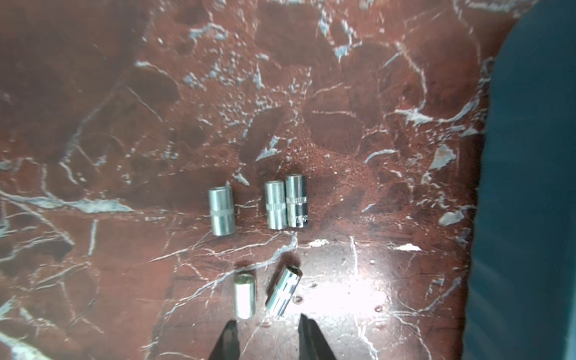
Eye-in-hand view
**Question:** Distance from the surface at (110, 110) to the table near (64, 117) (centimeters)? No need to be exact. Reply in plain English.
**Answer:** Best guess: 3 cm.

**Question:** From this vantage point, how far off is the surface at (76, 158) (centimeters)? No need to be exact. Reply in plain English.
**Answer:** About 14 cm.

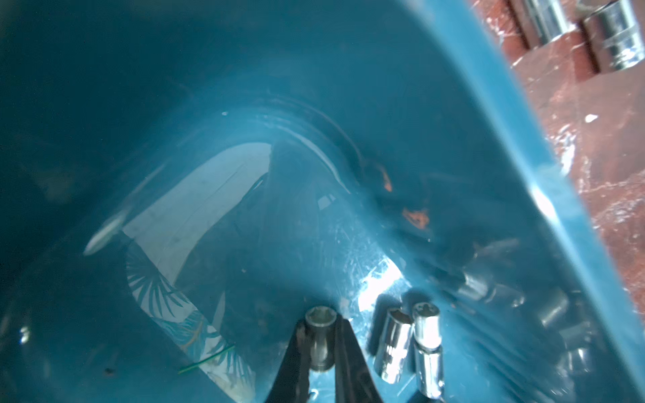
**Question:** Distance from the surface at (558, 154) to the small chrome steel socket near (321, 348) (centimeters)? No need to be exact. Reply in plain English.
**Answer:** Best guess: 14 cm.

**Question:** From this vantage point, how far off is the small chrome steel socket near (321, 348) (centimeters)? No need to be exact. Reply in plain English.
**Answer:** About 9 cm.

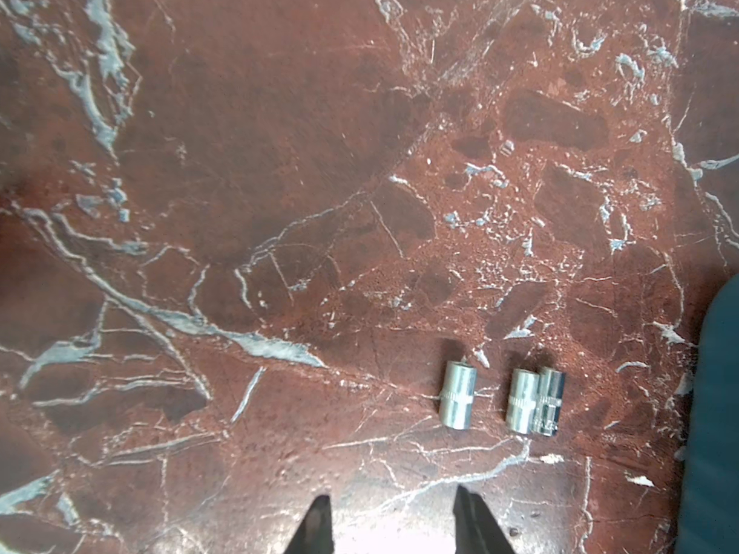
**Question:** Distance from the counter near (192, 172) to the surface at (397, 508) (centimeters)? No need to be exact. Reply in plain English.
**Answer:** Best guess: 15 cm.

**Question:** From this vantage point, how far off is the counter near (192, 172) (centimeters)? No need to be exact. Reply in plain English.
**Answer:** About 16 cm.

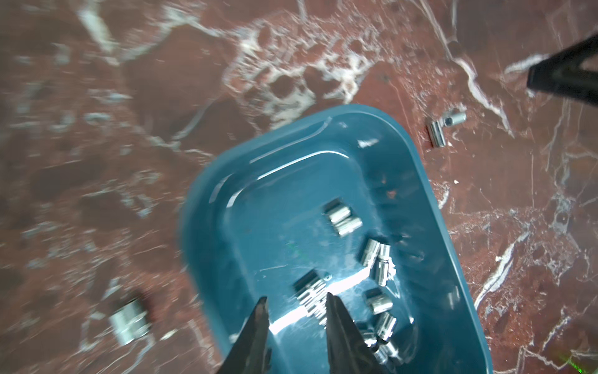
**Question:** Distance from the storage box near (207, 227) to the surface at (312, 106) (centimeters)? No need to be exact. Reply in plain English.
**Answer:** Best guess: 14 cm.

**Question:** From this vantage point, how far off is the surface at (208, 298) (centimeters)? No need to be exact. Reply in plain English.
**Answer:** About 12 cm.

